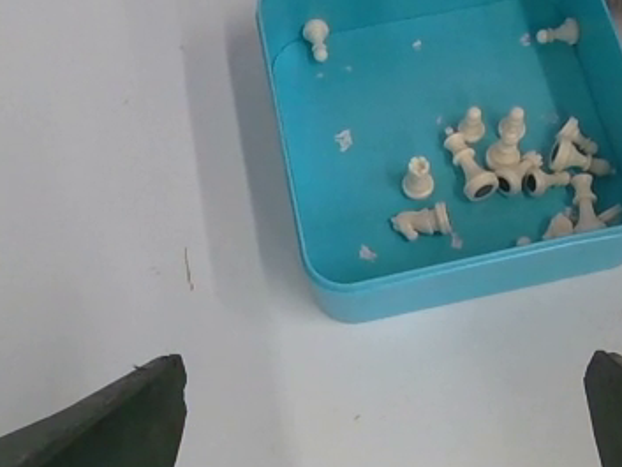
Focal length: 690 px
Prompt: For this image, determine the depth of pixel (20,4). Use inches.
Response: 18.8 in

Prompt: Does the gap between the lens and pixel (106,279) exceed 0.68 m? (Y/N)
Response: N

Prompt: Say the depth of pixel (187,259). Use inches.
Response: 15.5 in

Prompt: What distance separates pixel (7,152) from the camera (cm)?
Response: 43.5 cm

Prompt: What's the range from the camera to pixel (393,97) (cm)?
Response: 41.4 cm

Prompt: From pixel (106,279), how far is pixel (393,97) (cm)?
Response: 19.4 cm

